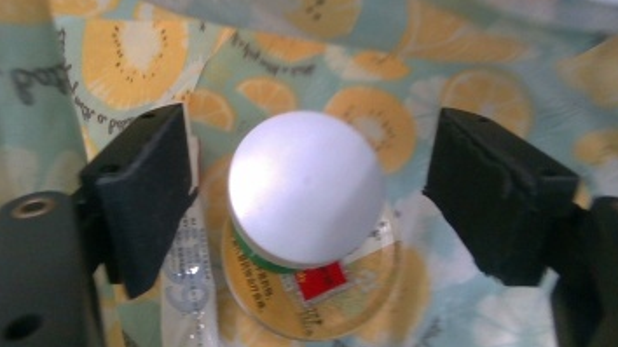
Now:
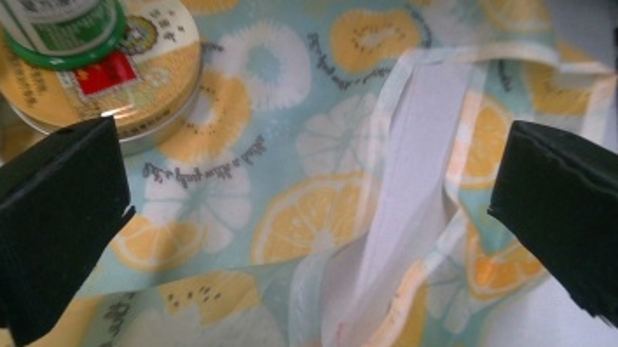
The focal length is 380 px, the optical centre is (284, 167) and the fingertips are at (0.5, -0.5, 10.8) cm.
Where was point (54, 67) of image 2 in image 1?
[279, 271]
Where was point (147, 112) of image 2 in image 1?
[357, 317]
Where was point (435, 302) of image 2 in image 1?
out of view
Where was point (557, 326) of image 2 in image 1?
out of view
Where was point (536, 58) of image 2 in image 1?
out of view
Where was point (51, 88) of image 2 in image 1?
[276, 291]
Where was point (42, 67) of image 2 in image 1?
[268, 269]
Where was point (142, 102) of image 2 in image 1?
[354, 309]
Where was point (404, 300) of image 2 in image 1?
out of view
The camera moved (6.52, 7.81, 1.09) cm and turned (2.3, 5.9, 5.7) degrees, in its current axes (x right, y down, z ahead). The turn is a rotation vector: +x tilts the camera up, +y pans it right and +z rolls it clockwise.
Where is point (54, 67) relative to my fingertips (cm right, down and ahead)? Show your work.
Match in image 1: (279, 271)
Lens distortion: small
With the camera's turn undone = (279, 271) rotated by (-2.3, -5.9, -5.7) degrees = (251, 290)
Parallax in y = 290 - 67 = 223 px
Pixels from centre = 290 - 167 = 123 px
Depth = (focal length * move down - pixels from centre * move ahead) / parallax = (380 * 7.81 - 123 * 1.09) / 223 = (2967.8 - 134.07) / 223 = 2833.73 / 223 = 12.7 cm
Right of the camera = (x - centre x) * depth / focal length = (54 - 284) * 12.7 / 380 = -7.7 cm
Down from the camera = (y - centre y) * depth / focal length = (67 - 167) * 12.7 / 380 = -3.3 cm
Offset = (right, down, depth) - fingertips = (-7.7, -3.3, 12.7) - (0.5, -0.5, 10.8) = (-8.2, -2.8, 1.9) cm
Between the fingers? no
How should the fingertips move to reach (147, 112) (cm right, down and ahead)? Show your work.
Match in image 1: (357, 317)
Lens distortion: small
With the camera's turn undone = (357, 317) rotated by (-2.3, -5.9, -5.7) degrees = (333, 326)
Parallax in y = 326 - 112 = 214 px
Pixels from centre = 326 - 167 = 159 px
Depth = (focal length * move down - pixels from centre * move ahead) / parallax = (380 * 7.81 - 159 * 1.09) / 214 = (2967.8 - 173.31) / 214 = 2794.49 / 214 = 13.1 cm
Right of the camera = (x - centre x) * depth / focal length = (147 - 284) * 13.1 / 380 = -4.7 cm
Down from the camera = (y - centre y) * depth / focal length = (112 - 167) * 13.1 / 380 = -1.9 cm
Offset = (right, down, depth) - fingertips = (-4.7, -1.9, 13.1) - (0.5, -0.5, 10.8) = (-5.2, -1.4, 2.3) cm
Between the fingers? no
